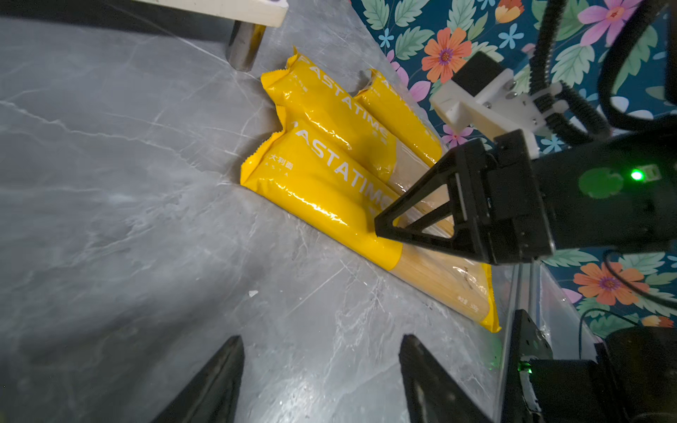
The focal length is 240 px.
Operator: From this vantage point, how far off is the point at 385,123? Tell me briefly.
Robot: The depth is 32.4 cm.
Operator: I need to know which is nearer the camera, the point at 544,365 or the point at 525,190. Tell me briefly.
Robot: It looks like the point at 525,190 is nearer.
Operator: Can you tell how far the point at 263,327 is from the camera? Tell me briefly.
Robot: It's roughly 14.9 cm from the lens.
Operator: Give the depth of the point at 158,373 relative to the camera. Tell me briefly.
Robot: Looks like 11.5 cm.
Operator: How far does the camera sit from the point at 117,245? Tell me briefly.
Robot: About 12.6 cm.
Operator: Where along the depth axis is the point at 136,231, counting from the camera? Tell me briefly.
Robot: Roughly 13.2 cm from the viewpoint.
